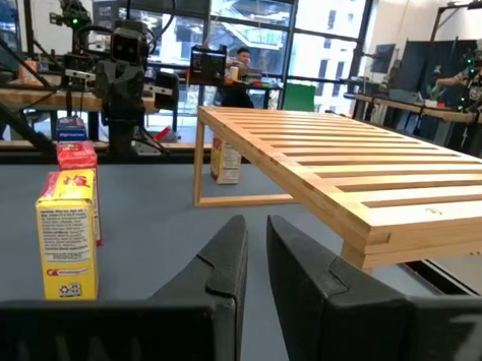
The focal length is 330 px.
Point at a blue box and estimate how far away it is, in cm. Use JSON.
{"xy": [72, 131], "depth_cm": 48.2}
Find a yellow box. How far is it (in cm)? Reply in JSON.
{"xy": [65, 202], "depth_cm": 25.8}
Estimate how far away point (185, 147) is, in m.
0.787
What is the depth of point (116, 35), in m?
0.517
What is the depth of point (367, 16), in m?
4.170
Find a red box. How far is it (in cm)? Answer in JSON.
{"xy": [76, 153], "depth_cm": 37.2}
